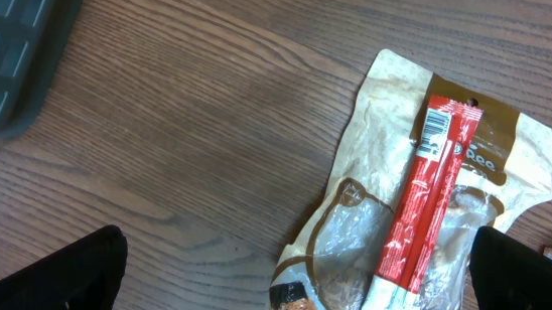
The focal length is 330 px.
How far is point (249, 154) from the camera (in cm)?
25.9
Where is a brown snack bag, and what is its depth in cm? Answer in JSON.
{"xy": [509, 179], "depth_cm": 22.3}
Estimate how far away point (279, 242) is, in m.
0.257
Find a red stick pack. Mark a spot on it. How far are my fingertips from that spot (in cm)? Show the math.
Where the fingertips would meet: at (291, 245), depth ≈ 9.5 cm
Red stick pack: at (452, 118), depth ≈ 21.4 cm
Forward = object depth - fingertip depth = 21.4 - 9.5 = 11.9 cm
Right of the fingertips ≈ 10.5 cm
Down from the fingertips ≈ -4.1 cm
Distance = √(forward² + right² + down²) = √(11.9² + 10.5² + (-4.1)²) = 16.4 cm
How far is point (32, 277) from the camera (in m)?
0.063
